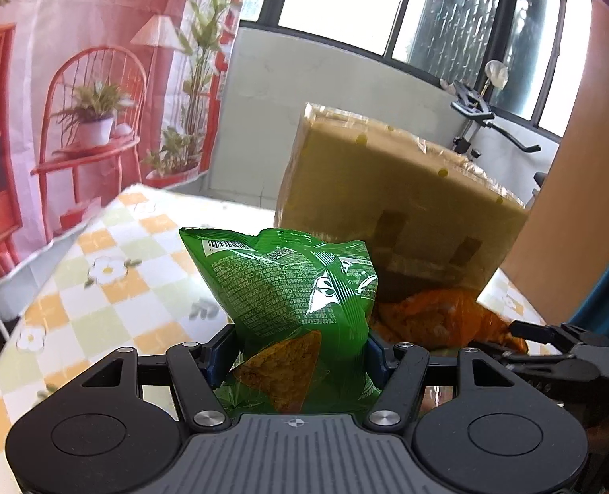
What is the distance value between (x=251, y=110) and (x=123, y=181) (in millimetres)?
850

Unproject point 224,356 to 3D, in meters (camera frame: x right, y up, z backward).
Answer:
(-0.032, -0.043, -0.107)

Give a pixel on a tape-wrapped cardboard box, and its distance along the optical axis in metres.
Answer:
(402, 191), 0.265 metres

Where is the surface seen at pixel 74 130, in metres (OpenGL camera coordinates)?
(-0.680, 0.358, -0.624)

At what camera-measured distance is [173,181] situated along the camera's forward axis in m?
1.192

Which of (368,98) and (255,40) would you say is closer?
(255,40)

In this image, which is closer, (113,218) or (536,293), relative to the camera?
(113,218)

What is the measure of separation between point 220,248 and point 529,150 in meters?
1.518

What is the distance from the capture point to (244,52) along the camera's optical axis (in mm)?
1309

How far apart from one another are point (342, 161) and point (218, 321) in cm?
20.6

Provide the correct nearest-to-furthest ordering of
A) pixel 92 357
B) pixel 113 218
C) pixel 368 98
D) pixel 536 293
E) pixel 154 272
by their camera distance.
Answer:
pixel 92 357 < pixel 154 272 < pixel 113 218 < pixel 536 293 < pixel 368 98

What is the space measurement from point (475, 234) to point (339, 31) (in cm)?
167.7

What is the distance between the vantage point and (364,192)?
0.877 feet

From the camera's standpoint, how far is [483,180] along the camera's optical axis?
25.6 centimetres

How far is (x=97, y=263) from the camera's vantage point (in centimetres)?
31.0

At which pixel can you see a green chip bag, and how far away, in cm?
(298, 294), 11.1 cm

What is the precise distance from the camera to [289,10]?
4.248 feet

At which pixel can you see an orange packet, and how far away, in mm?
[434, 318], 261 mm

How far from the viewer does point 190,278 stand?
34.1 centimetres

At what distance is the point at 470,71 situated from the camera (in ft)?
4.962
